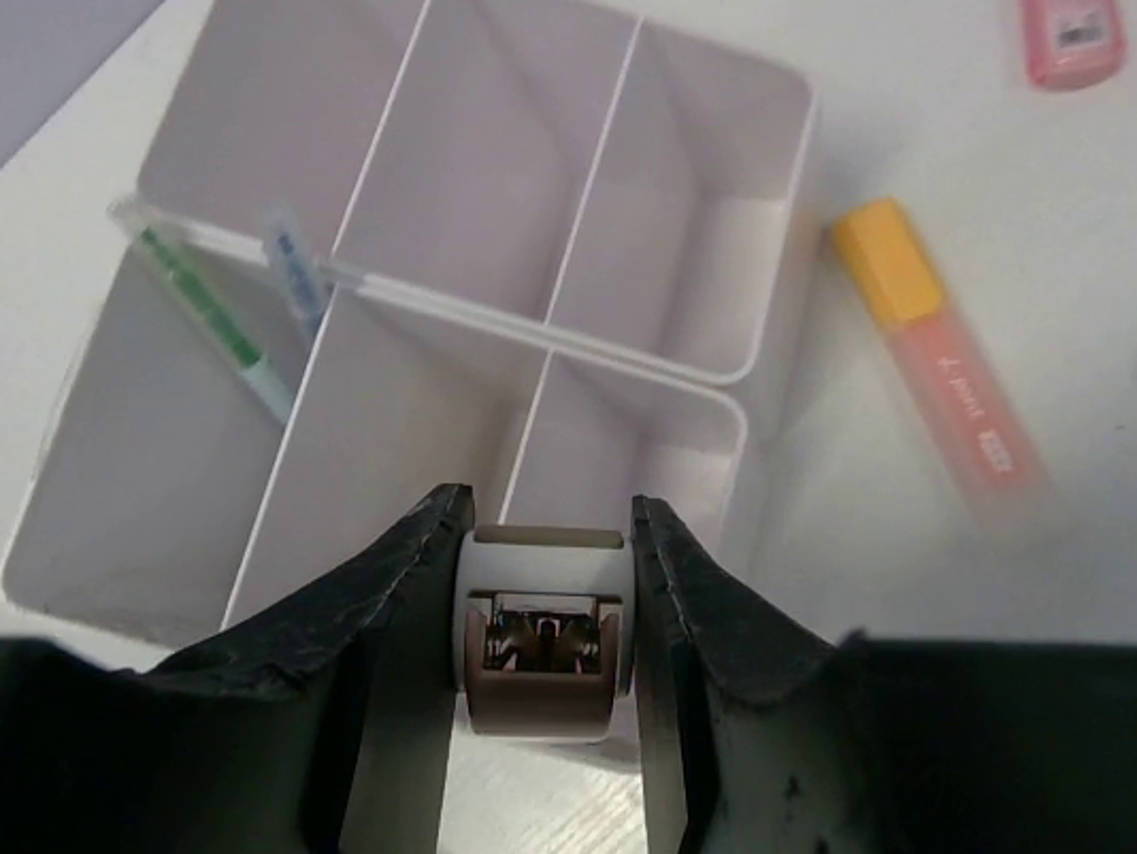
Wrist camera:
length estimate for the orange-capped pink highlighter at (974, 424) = 99mm
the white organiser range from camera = 301mm
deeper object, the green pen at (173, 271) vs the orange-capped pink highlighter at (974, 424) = The orange-capped pink highlighter
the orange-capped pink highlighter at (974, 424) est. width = 22mm
